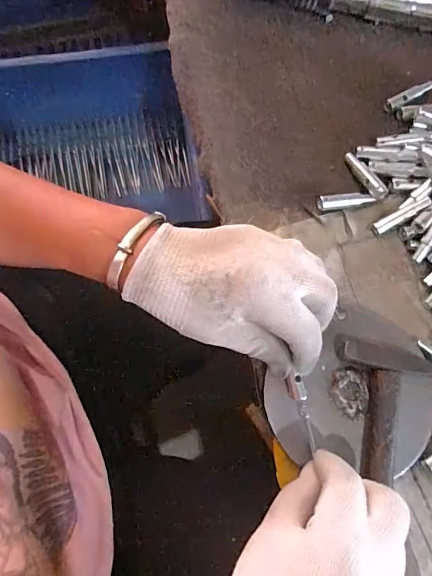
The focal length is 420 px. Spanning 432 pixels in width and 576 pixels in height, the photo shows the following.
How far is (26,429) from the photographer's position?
11.21 inches

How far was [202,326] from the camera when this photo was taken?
26.8 centimetres

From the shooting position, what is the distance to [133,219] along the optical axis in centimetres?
28.5

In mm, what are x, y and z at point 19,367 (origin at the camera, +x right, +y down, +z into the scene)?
(-147, 62, 328)

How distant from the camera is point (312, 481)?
0.255 meters

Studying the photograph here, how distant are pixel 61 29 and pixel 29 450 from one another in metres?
0.797

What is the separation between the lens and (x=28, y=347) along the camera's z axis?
36.8 centimetres

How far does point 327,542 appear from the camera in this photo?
207mm

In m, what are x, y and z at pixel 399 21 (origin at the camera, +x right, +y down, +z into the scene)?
(0.176, -0.250, 0.397)

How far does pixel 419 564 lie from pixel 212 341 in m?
0.213

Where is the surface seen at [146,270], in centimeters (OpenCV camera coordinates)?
(-4.1, -1.0, 26.5)

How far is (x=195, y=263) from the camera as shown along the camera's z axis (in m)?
0.262

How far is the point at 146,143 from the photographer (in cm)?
70.4

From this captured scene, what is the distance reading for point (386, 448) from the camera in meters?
0.291
